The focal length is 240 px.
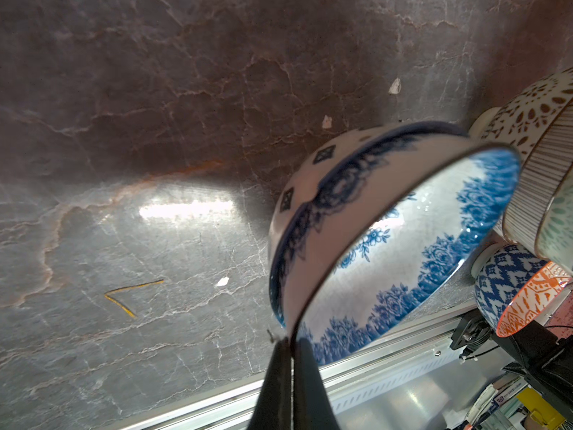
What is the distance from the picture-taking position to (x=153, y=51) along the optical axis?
3.90 inches

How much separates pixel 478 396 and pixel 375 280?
2.652 ft

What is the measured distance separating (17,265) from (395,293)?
0.642 feet

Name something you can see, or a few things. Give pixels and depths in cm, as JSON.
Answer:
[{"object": "blue-white bowl", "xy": [380, 241], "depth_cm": 15.4}]

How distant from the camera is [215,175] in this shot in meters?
0.13

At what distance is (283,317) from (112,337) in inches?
5.03

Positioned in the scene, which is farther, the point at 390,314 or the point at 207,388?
the point at 207,388

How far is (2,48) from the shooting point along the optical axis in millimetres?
85

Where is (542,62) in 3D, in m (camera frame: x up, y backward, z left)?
(0.110, -0.181, -0.198)

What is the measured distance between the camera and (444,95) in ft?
0.53

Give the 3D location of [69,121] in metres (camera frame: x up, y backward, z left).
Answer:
(0.035, -0.100, 0.086)

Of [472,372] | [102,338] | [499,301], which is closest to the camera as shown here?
[102,338]

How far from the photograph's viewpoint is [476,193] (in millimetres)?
111

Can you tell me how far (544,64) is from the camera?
18.3 centimetres

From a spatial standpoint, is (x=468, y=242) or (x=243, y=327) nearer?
(x=468, y=242)

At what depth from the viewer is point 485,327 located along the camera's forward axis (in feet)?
1.19

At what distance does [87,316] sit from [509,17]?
308 mm

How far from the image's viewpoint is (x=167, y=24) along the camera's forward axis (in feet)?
0.32
